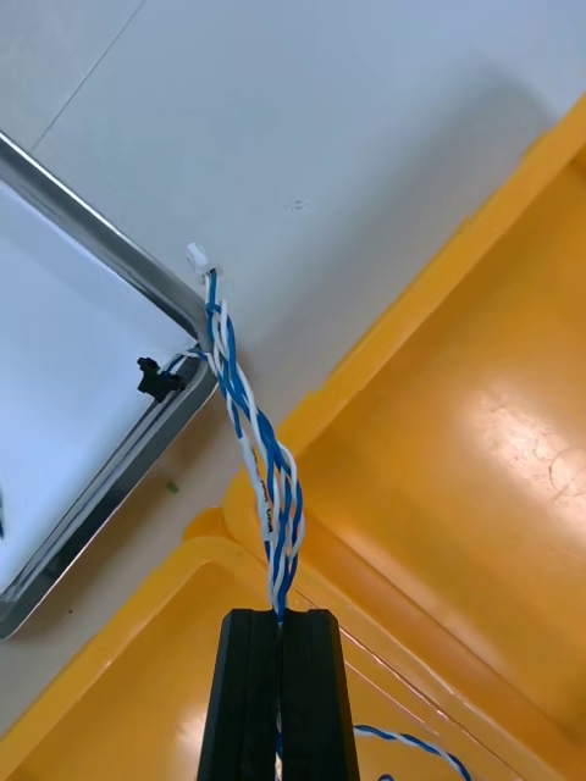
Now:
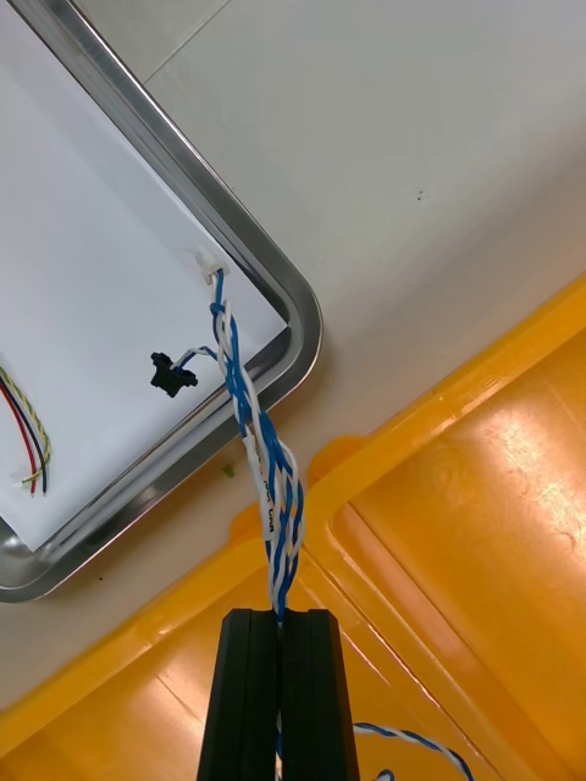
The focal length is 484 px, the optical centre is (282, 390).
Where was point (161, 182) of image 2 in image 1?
[60, 232]
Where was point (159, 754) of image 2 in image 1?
[158, 774]
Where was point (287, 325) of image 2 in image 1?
[197, 341]
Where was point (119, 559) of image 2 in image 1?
[85, 588]
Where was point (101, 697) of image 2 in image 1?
[93, 726]
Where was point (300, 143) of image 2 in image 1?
[179, 175]
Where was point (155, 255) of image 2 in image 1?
[66, 298]
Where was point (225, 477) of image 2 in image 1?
[170, 494]
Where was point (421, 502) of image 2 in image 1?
[356, 482]
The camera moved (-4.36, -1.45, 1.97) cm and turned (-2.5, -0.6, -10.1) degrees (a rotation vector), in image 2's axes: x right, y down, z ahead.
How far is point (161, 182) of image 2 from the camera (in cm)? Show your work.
In image 1: (60, 232)
Lens distortion: small
Without the rotation = (60, 232) rotated by (2.5, 0.6, 10.1) degrees = (96, 172)
Parallax in x = 96 - 161 = -65 px
Pixels from centre = 96 - 282 = -186 px
Depth = (focal length * move right - pixels from centre * move ahead) / parallax = (484 * (-4.36) - (-186) * 1.97) / (-65) = (-2110.24 - (-366.42)) / (-65) = -1743.82 / (-65) = 26.8 cm
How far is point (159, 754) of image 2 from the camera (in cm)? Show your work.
In image 1: (158, 774)
Lens distortion: too large to triangulate
Depth ≈ 32.8 cm
